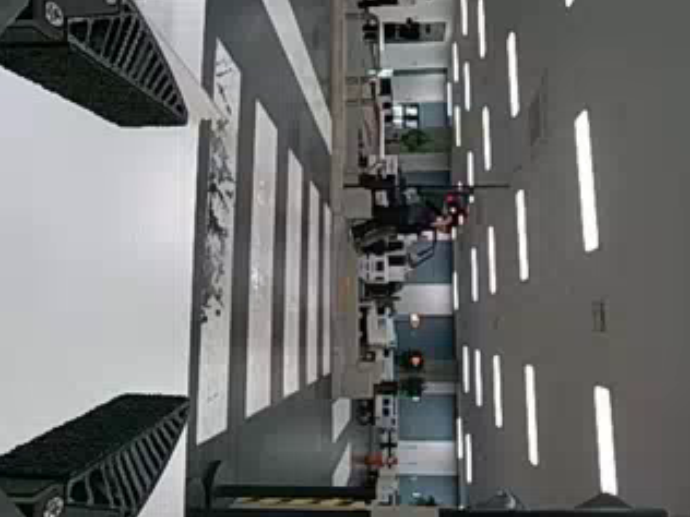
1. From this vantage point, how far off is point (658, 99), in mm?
2964 mm
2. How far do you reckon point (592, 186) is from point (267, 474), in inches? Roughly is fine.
142 in
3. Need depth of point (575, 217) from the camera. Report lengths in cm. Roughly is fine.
450 cm
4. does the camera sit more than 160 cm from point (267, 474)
yes
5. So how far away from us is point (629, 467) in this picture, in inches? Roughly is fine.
134 in
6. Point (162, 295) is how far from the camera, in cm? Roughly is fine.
65 cm
